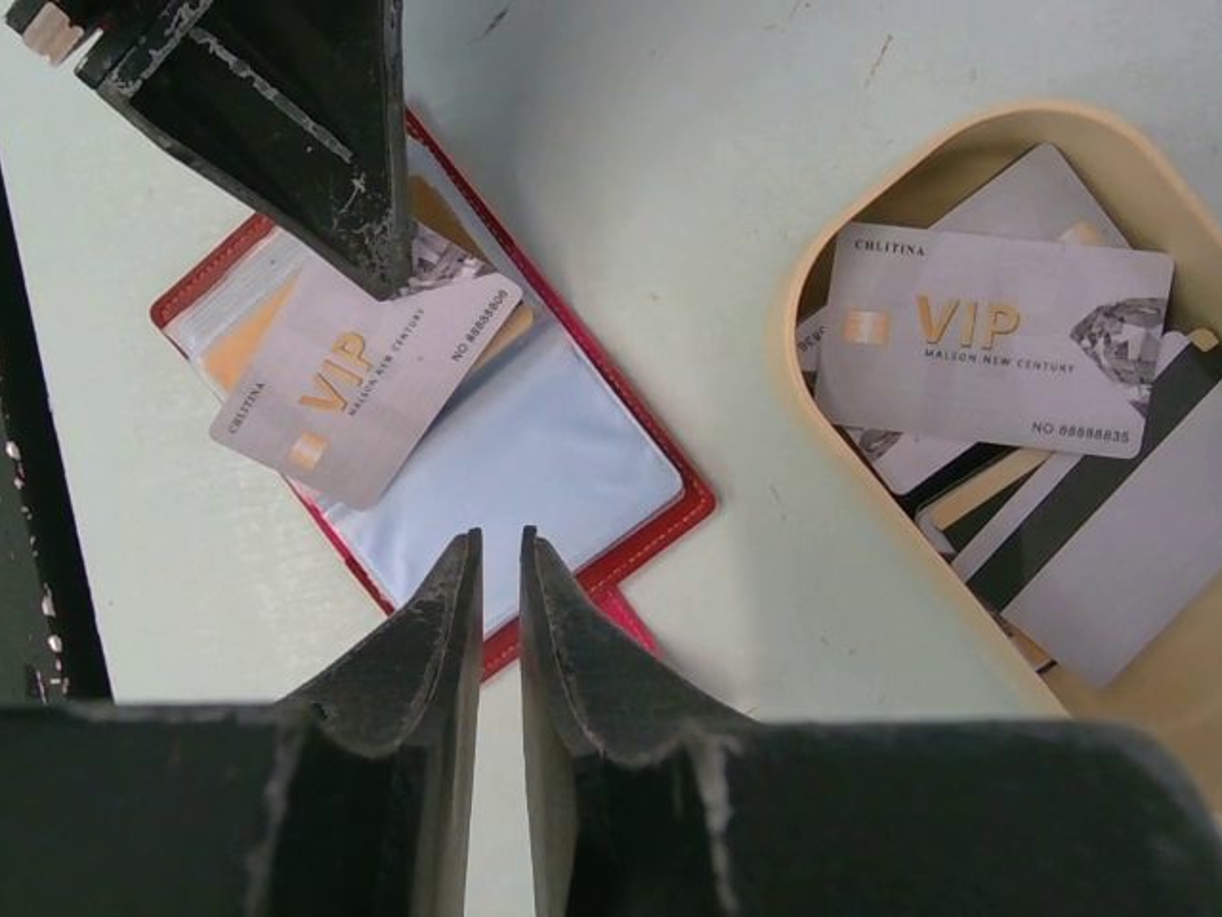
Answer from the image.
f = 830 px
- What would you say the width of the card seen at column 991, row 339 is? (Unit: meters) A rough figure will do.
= 0.05
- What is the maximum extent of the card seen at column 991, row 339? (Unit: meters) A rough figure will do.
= 0.08
